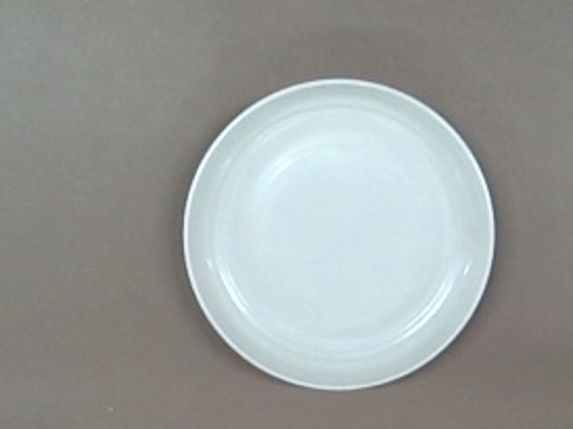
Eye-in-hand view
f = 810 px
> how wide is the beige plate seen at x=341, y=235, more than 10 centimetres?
yep
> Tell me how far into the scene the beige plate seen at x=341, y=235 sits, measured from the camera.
53.6 centimetres or so.
